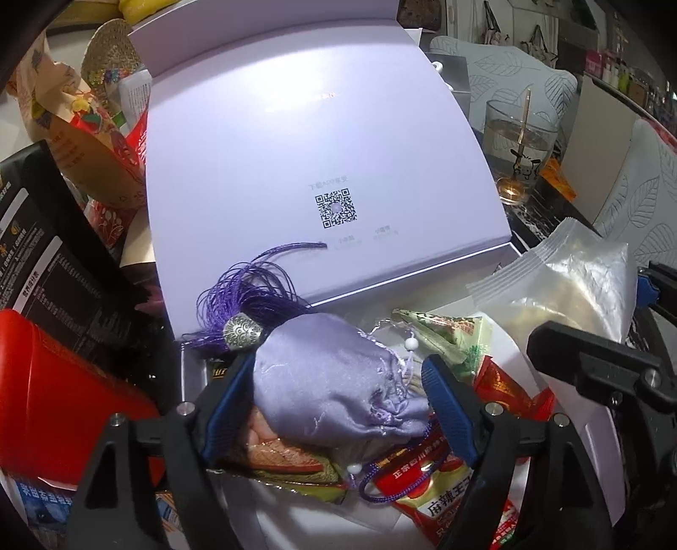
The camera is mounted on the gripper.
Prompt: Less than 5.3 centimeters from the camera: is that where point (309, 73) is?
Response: no

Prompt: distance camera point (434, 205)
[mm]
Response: around 137 millimeters

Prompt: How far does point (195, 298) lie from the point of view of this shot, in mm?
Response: around 128 millimeters

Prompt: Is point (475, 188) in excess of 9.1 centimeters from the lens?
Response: yes

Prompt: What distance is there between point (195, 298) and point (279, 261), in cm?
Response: around 5.2 centimeters

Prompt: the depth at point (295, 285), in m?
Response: around 0.132 meters

